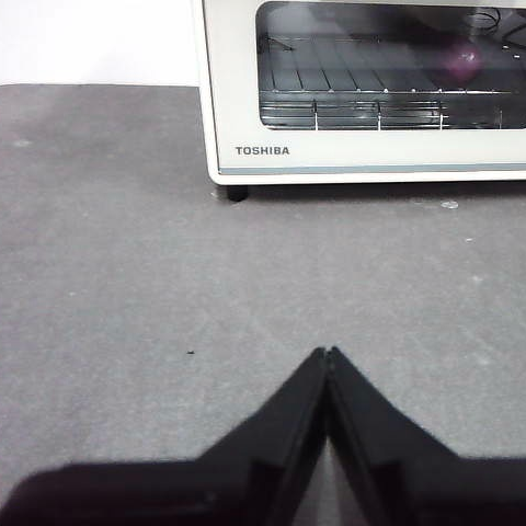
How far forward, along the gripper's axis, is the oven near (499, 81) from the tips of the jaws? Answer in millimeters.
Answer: 304 mm in the pointing direction.
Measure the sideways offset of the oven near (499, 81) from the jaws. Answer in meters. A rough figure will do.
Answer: Something like 0.13 m right.
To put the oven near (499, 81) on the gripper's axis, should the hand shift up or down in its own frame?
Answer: Move the gripper up.
